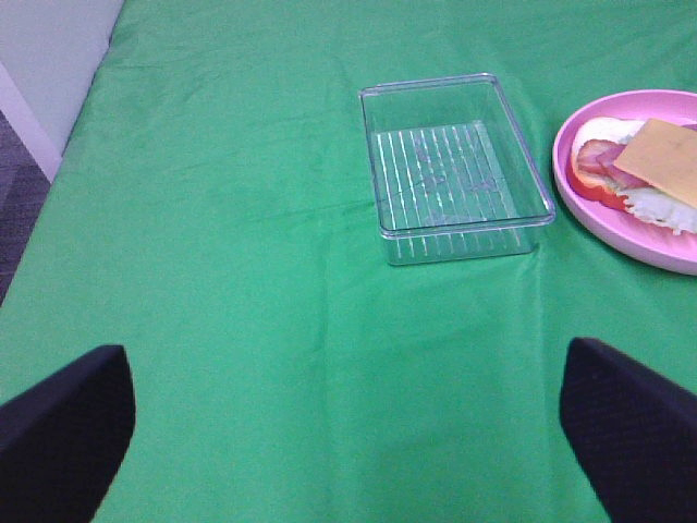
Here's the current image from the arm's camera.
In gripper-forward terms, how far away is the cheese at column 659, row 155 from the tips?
About 33.0 cm, forward only.
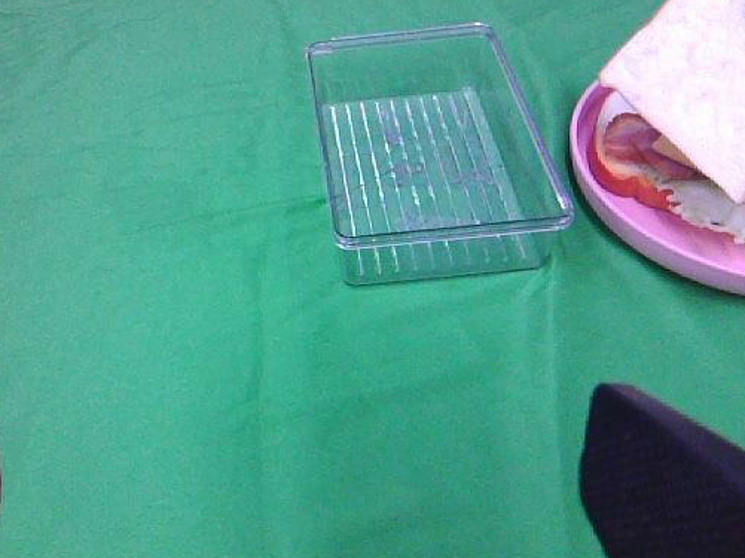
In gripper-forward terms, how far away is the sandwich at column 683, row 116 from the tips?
About 28.5 cm, forward only.
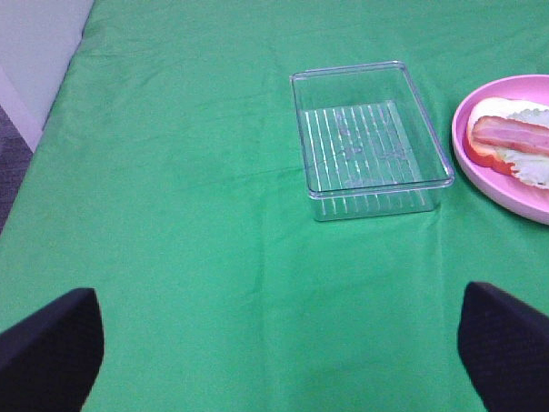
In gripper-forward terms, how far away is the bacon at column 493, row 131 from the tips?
About 34.8 cm, forward only.
